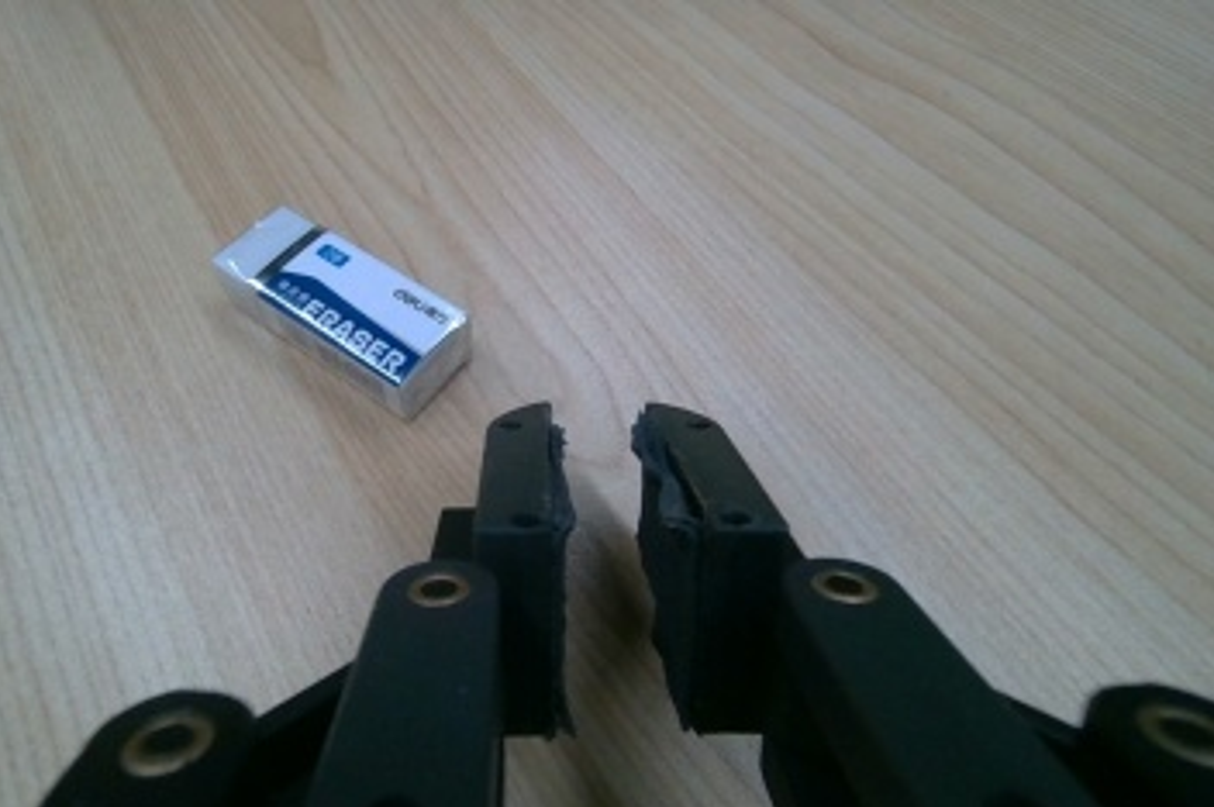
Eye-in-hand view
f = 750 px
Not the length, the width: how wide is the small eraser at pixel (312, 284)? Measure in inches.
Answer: 0.7 inches
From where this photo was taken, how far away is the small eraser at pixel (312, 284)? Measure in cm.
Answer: 12.0 centimeters
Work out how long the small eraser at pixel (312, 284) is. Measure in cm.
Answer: 4.3 centimeters
